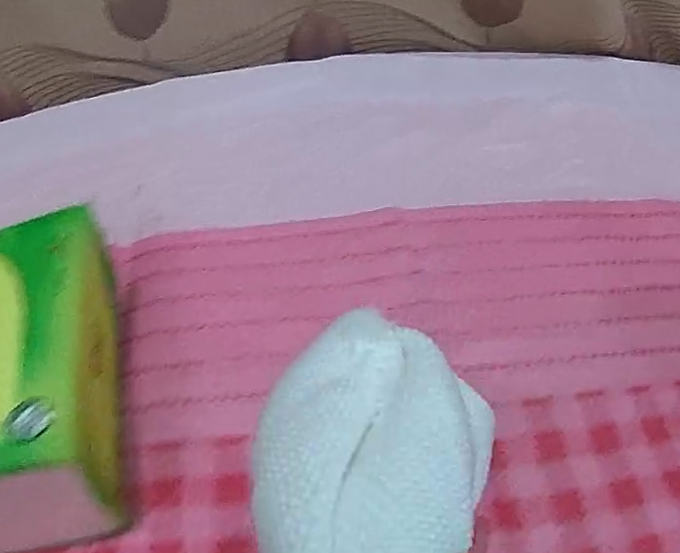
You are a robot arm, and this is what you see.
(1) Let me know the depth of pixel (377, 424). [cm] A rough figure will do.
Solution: approx. 9 cm
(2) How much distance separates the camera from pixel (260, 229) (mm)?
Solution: approx. 313 mm
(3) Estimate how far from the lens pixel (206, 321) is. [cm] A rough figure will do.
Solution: approx. 27 cm
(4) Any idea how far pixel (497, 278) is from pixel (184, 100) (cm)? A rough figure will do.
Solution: approx. 28 cm
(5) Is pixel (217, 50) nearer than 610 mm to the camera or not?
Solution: yes
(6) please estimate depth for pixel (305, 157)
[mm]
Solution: approx. 360 mm
